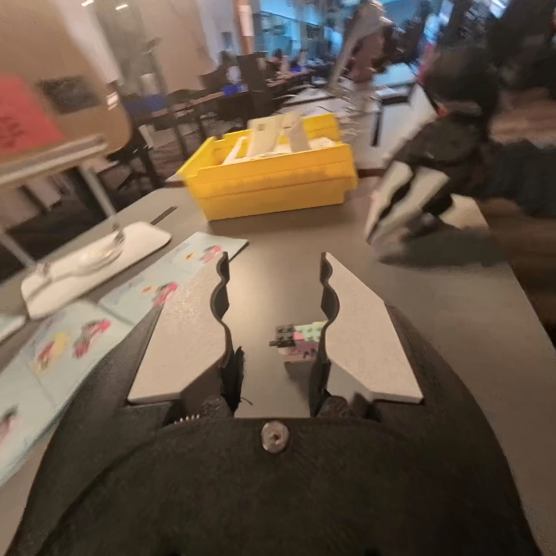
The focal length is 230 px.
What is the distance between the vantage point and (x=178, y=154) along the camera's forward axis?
13.298 feet

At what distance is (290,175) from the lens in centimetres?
38.5

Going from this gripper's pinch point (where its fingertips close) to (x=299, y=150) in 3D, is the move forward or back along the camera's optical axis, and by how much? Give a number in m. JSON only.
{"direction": "forward", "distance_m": 0.287}

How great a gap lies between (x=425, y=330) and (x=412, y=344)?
16.5 centimetres

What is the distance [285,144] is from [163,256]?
353 millimetres

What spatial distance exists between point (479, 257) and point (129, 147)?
325.1cm

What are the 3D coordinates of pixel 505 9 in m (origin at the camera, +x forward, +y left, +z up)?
(2.858, -2.787, 3.290)

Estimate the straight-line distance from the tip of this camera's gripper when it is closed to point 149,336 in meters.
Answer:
0.092

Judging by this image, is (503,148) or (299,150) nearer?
(503,148)

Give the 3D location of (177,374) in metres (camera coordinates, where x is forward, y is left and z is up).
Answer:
(0.067, 0.029, -0.028)

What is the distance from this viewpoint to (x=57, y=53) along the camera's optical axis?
0.334 metres

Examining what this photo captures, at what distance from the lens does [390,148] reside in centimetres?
57.6

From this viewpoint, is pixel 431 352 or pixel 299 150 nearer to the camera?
pixel 431 352

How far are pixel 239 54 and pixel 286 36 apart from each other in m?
1.042

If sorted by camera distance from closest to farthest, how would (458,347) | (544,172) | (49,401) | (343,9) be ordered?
1. (458,347)
2. (49,401)
3. (544,172)
4. (343,9)

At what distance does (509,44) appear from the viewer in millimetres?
2931

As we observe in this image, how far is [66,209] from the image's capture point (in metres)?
3.023

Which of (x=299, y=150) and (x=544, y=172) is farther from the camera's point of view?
(x=299, y=150)

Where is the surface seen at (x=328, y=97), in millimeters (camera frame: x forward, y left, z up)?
(1408, -305, 1089)

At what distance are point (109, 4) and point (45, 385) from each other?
5513 millimetres

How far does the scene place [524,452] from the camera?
14.1 cm

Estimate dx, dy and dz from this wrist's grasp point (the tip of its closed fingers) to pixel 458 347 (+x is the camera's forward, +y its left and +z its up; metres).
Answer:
(0.043, -0.151, -0.074)

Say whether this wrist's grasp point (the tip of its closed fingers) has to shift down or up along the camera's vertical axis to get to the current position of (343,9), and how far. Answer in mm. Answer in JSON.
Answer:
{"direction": "up", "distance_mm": 5022}

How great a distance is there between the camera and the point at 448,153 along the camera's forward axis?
0.250 meters

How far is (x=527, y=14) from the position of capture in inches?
105.79

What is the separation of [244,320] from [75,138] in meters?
0.378

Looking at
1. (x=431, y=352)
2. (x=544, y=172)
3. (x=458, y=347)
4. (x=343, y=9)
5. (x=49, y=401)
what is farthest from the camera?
(x=343, y=9)
